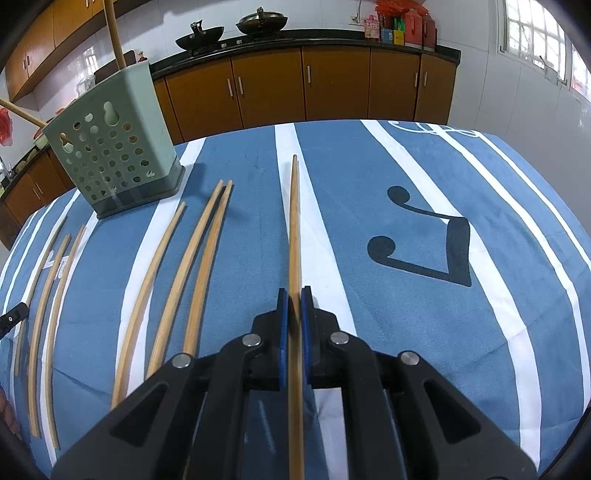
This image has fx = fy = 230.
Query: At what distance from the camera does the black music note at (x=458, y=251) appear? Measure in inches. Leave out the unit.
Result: 5.6
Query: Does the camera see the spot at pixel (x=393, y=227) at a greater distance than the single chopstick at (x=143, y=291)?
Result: yes
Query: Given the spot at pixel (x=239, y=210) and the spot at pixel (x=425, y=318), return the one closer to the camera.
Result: spot at pixel (x=425, y=318)
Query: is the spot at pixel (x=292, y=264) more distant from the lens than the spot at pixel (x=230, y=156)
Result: no
